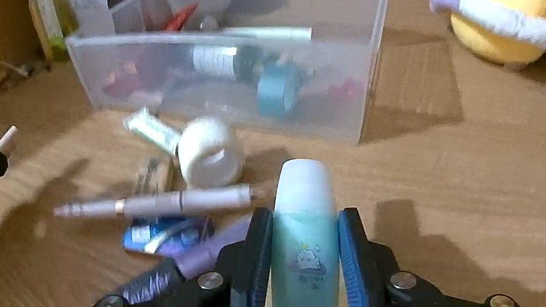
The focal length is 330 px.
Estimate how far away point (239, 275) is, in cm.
8.0
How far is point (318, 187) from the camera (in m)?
0.125
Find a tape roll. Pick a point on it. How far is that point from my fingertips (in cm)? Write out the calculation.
Where the fingertips would meet: at (305, 228), depth ≈ 12.9 cm
Tape roll: at (212, 158), depth ≈ 17.6 cm
Ahead = object depth - fingertip depth = 17.6 - 12.9 = 4.7 cm
Right of the fingertips ≈ -5.1 cm
Down from the fingertips ≈ -2.6 cm
Straight-line distance = √(ahead² + right² + down²) = √(4.7² + (-5.1)² + (-2.6)²) = 7.4 cm
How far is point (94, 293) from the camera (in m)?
0.139
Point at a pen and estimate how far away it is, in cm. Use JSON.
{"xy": [194, 201], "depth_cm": 16.9}
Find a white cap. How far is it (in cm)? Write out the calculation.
Pixel: (303, 189)
Edge pixels: (278, 185), (332, 188)
Span in pixels = √((332 - 278)² + (188 - 185)²) = 54 px
Physical span ≈ 2.1 cm
Depth = focal length · physical span / span in pixels = 330 · 2.1 / 54 = 12.8 cm
